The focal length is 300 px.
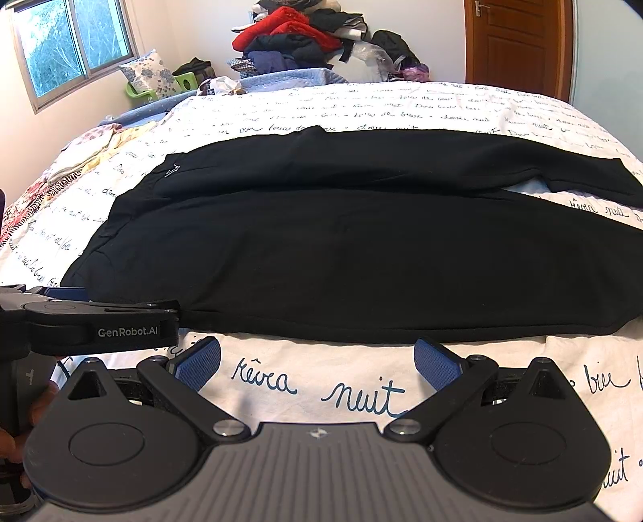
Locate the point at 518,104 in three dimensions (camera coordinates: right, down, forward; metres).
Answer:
(0.444, -0.370, 0.477)

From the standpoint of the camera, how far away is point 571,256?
0.627ft

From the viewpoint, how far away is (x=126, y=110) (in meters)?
1.89

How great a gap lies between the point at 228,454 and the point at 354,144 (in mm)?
361

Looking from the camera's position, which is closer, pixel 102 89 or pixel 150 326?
pixel 150 326

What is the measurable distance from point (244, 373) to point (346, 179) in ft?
0.70

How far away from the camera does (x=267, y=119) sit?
53.4cm

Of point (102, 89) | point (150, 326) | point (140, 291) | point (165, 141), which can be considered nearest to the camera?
point (150, 326)

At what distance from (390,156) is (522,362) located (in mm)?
249

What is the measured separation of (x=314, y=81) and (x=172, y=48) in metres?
2.42

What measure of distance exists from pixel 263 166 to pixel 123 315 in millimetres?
250

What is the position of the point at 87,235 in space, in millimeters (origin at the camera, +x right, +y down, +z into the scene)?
(-348, -53, 352)

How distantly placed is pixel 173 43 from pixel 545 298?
11.368ft

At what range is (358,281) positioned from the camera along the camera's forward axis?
21.2cm

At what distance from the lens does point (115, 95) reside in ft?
5.78

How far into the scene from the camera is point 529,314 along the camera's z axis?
0.546 feet

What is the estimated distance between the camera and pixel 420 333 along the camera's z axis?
17.3cm

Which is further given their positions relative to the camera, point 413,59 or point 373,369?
point 413,59

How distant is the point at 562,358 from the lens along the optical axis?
0.460 ft

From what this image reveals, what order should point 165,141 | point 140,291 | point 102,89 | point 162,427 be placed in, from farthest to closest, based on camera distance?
point 102,89 > point 165,141 > point 140,291 > point 162,427

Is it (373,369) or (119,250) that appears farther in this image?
(119,250)

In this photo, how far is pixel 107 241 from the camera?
320mm

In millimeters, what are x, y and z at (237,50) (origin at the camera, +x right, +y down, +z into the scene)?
(-601, -1640, 1726)
